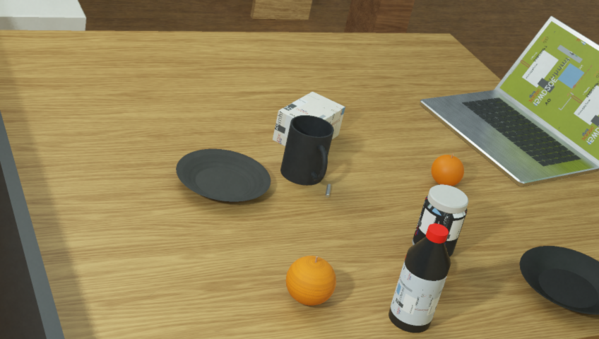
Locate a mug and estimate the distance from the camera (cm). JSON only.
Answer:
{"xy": [306, 150], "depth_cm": 171.3}

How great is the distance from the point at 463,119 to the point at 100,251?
0.907m

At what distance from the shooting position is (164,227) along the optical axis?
156.4cm

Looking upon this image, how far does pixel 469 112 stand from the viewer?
2.105 meters

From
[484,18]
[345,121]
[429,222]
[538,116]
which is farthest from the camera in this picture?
[484,18]

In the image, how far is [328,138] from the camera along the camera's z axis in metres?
1.716

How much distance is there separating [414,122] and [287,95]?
0.273 meters

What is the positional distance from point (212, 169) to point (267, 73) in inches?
17.09

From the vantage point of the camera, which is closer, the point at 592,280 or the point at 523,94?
the point at 592,280

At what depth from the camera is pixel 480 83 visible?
7.460ft

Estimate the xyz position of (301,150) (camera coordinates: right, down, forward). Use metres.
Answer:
(0.004, -0.033, 1.716)

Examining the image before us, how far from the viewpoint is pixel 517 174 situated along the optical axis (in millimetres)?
1913

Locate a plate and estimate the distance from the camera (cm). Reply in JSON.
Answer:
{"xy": [223, 175], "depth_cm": 172.1}

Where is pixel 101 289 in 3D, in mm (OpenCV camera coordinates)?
(-287, 173, 1410)

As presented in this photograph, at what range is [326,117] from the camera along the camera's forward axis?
6.054 feet

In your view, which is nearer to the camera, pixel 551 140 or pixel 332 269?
pixel 332 269

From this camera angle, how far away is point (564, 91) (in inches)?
83.19

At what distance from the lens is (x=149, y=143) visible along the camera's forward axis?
1774 millimetres

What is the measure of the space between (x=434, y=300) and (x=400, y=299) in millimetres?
50
